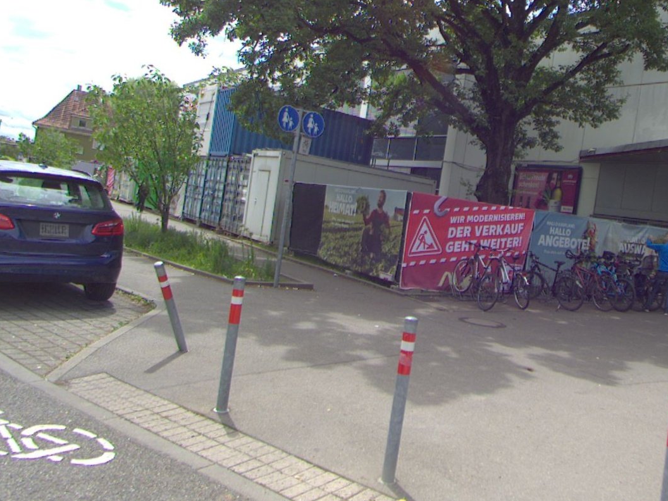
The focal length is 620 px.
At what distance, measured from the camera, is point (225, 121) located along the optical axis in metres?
24.6

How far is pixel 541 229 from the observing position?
14348mm

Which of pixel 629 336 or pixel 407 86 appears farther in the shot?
pixel 407 86

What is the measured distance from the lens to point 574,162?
24.4 meters

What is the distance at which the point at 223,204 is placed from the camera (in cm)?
2381

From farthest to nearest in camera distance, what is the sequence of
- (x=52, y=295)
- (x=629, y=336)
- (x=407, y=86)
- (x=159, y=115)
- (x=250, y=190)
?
(x=407, y=86) > (x=250, y=190) > (x=159, y=115) > (x=629, y=336) > (x=52, y=295)

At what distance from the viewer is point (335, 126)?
2558cm

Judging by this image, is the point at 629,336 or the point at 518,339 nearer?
the point at 518,339

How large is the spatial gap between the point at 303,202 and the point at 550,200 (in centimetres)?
1305

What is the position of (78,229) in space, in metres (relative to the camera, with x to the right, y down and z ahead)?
(-2.87, -0.24, 7.63)

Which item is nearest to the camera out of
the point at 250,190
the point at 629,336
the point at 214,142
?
the point at 629,336

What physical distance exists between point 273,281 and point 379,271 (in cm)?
293

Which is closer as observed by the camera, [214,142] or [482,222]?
[482,222]

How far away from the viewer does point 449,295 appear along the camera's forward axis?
12.8 meters

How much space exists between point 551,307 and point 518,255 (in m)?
1.53

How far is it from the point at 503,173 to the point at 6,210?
14.1m

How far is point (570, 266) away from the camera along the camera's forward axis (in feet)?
49.1

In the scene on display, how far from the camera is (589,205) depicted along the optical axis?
23.5 meters

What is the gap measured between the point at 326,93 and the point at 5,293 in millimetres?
7859

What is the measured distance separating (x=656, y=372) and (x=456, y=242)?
20.5ft

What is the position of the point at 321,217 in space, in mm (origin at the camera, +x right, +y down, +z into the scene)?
(-282, -802, 16048)

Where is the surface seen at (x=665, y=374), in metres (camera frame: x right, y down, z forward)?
(4.16, 1.51, 7.42)

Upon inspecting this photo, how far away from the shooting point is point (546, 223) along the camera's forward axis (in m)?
14.4
